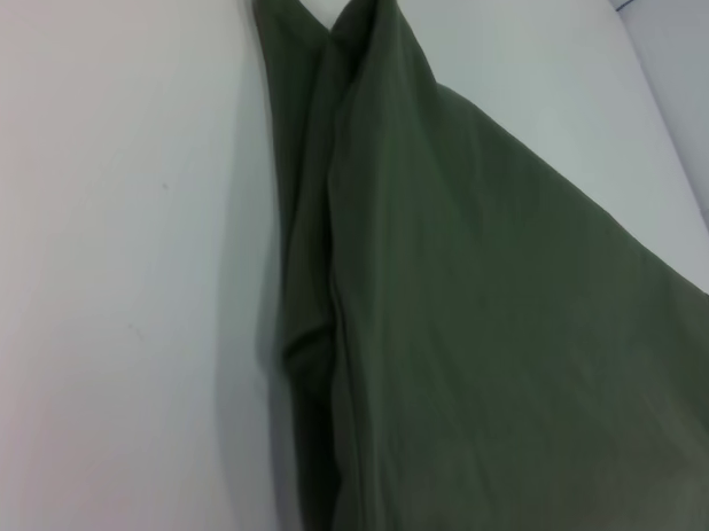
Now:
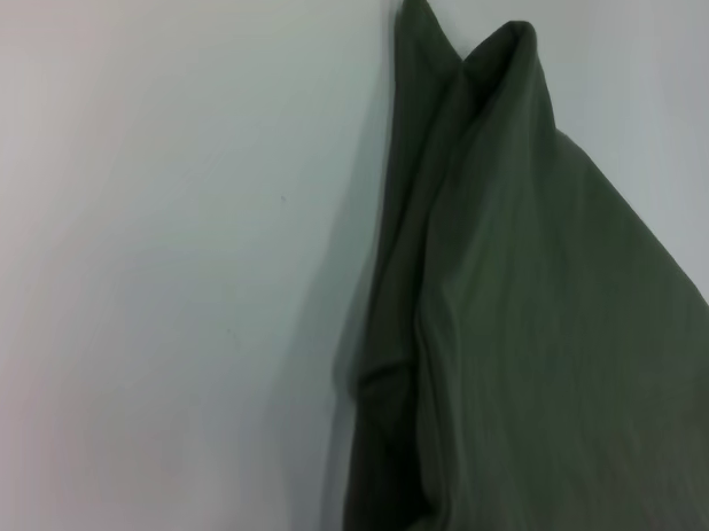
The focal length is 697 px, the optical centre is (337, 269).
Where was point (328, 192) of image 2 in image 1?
[214, 174]
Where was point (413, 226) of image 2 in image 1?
[310, 194]
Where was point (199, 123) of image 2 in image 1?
[53, 122]
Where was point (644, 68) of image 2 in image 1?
[519, 23]
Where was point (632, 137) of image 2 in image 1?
[521, 87]
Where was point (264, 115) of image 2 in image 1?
[126, 107]
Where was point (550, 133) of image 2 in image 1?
[430, 85]
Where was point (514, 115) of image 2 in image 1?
[387, 69]
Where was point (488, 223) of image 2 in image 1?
[385, 178]
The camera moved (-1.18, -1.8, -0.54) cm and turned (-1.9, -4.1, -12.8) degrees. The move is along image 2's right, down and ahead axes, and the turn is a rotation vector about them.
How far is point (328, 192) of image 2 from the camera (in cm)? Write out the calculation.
Same point in image 1: (214, 174)
Lens distortion: small
With the camera's turn undone = (214, 174) rotated by (1.9, 4.1, 12.8) degrees = (290, 132)
Parallax in y = 132 - 192 = -60 px
Pixels from centre = 132 - 269 = -137 px
Depth = (focal length * move down - pixels from centre * move ahead) / parallax = (697 * (-1.8) - (-137) * (-0.54)) / (-60) = (-1254.6 - 73.98) / (-60) = -1328.58 / (-60) = 22.1 cm
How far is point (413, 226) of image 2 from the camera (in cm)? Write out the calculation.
Same point in image 1: (310, 194)
Lens distortion: small
With the camera's turn undone = (310, 194) rotated by (1.9, 4.1, 12.8) degrees = (379, 172)
Parallax in y = 172 - 226 = -54 px
Pixels from centre = 172 - 269 = -97 px
Depth = (focal length * move down - pixels from centre * move ahead) / parallax = (697 * (-1.8) - (-97) * (-0.54)) / (-54) = (-1254.6 - 52.38) / (-54) = -1306.98 / (-54) = 24.2 cm
